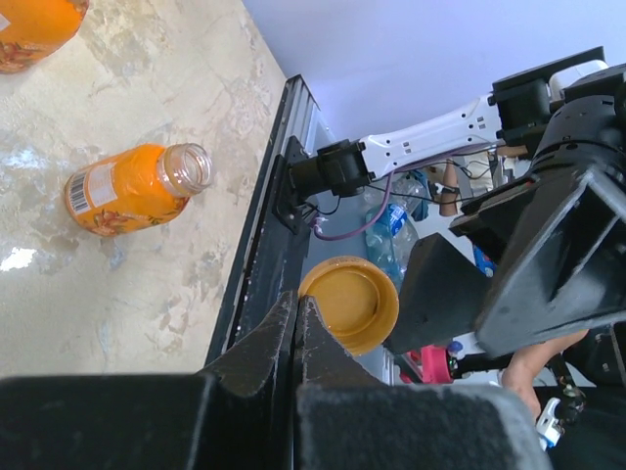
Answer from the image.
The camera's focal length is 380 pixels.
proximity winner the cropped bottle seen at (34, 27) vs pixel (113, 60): cropped bottle seen at (34, 27)
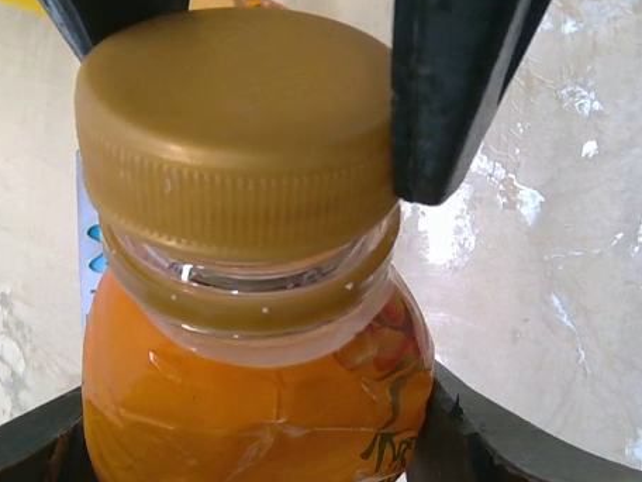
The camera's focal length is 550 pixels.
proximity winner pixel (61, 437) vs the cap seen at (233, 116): cap seen at (233, 116)
